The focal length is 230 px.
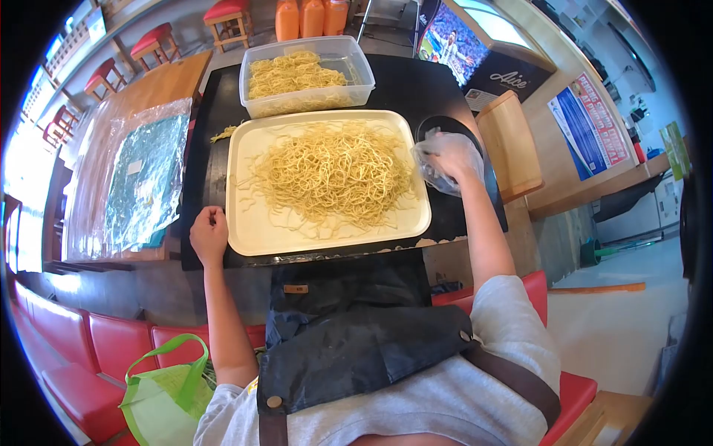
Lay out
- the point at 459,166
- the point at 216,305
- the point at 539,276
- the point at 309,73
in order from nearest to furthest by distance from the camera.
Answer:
the point at 216,305 → the point at 459,166 → the point at 309,73 → the point at 539,276

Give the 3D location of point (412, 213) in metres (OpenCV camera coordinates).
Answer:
(0.130, -0.024, 0.464)

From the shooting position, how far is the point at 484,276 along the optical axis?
1.113 ft

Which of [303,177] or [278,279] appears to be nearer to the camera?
[303,177]

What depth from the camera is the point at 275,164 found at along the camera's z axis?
0.42 metres

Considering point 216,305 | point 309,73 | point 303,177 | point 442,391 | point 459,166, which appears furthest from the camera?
point 309,73

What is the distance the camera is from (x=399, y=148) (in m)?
0.49

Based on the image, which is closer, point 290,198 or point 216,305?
point 216,305

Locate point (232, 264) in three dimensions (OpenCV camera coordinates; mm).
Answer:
(-234, 78, 407)

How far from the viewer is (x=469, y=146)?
0.37 m

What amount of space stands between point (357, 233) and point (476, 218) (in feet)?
0.74

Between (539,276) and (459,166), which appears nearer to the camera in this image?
(459,166)

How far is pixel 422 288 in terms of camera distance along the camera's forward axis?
1.822 ft

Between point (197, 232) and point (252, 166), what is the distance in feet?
0.59

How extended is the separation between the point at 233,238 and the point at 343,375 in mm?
336

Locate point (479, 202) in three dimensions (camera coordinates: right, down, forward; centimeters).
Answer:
(22.5, -3.9, 34.8)

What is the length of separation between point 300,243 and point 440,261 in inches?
38.58

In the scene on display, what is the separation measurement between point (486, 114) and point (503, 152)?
0.561 feet

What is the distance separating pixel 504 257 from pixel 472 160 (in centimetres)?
18.2

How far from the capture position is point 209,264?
34.7 cm

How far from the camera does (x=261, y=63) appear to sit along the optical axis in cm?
45.9

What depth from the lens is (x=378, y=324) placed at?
0.25 metres

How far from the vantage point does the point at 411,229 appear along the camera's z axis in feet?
1.50
